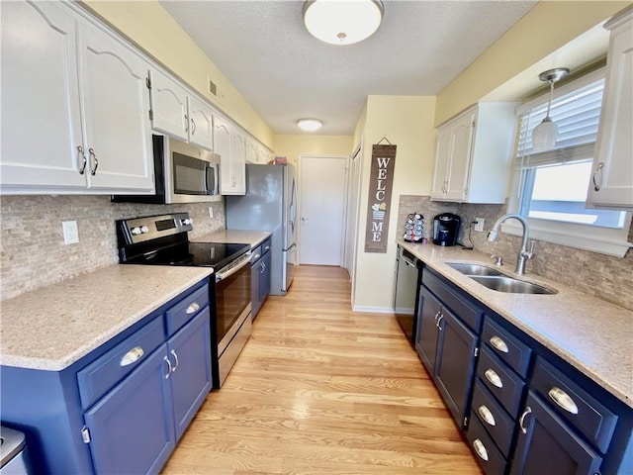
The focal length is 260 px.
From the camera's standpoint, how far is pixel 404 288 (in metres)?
2.64

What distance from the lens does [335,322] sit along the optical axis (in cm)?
289

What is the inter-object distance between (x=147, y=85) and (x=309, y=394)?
221cm

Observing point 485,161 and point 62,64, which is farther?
point 485,161

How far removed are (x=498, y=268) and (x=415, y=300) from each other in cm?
70

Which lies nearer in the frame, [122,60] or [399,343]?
[122,60]

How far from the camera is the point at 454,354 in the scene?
159cm

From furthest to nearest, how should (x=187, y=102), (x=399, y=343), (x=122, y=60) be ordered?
(x=399, y=343)
(x=187, y=102)
(x=122, y=60)

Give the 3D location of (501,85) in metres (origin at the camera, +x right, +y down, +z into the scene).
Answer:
(1.25, -1.03, 1.77)

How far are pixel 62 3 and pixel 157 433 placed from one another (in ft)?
5.98

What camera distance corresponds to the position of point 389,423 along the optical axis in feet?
5.34

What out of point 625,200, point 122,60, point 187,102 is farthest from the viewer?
point 187,102

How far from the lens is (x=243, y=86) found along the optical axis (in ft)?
9.02

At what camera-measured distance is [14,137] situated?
2.79 feet

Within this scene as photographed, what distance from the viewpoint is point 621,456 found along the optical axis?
699mm

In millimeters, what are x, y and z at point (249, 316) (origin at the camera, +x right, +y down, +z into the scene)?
(-622, 733, 2434)

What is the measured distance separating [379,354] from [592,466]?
1643mm

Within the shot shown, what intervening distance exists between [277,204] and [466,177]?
80.6 inches

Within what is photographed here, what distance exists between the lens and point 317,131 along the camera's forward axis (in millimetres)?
4586

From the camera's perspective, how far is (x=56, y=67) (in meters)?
0.99

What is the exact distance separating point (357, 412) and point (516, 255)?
158cm

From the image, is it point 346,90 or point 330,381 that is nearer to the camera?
point 330,381

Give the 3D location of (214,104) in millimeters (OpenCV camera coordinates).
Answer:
(-904, -1175, 2307)
